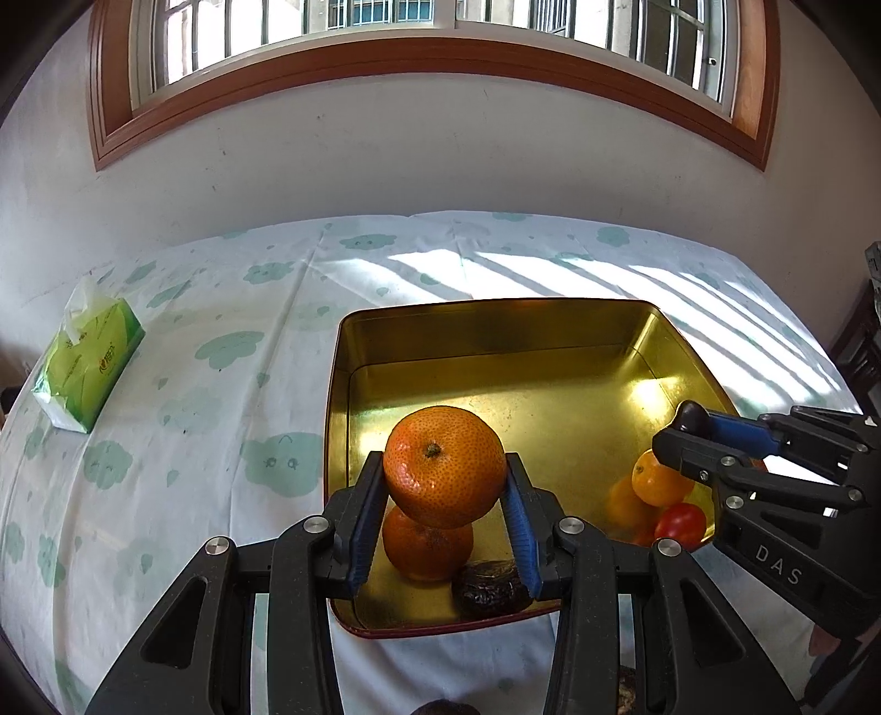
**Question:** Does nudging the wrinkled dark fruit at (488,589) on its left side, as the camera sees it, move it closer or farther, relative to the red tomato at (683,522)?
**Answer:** Closer

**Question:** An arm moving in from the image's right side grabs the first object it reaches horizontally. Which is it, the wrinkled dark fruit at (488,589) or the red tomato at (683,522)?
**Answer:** The red tomato

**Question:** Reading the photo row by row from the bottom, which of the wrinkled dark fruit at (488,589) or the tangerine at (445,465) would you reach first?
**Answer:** The wrinkled dark fruit

